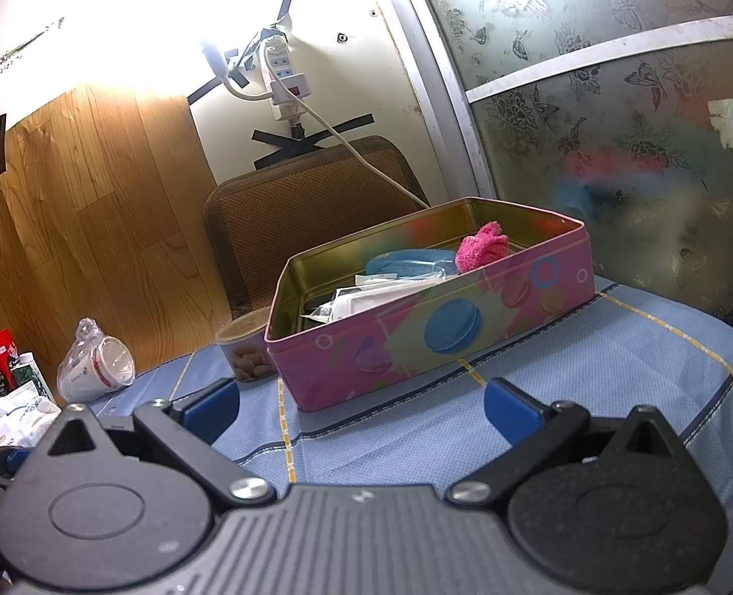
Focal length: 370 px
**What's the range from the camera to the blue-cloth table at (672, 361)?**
7.3 in.

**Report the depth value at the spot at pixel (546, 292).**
10.9 in.

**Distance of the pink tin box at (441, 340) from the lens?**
10.9 in.

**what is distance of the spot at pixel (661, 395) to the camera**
6.6 in.

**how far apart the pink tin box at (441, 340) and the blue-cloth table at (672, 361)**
6.9 in.

